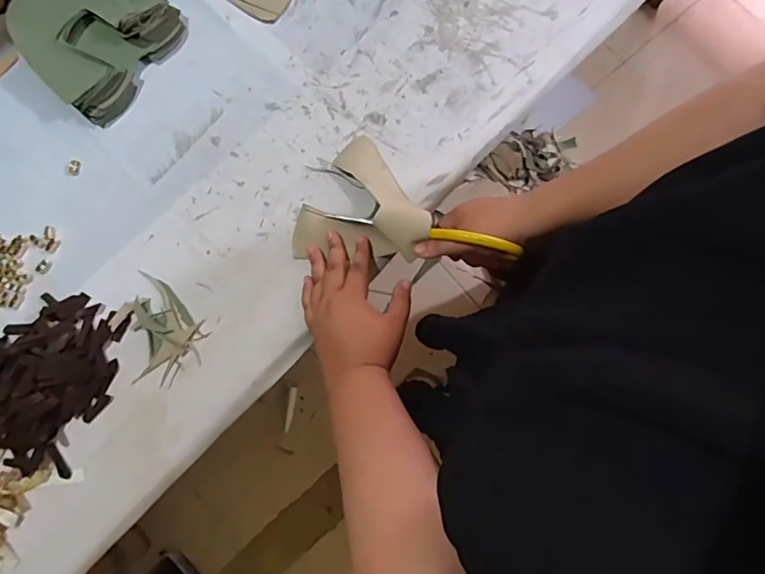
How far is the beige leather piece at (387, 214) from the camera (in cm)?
56.3
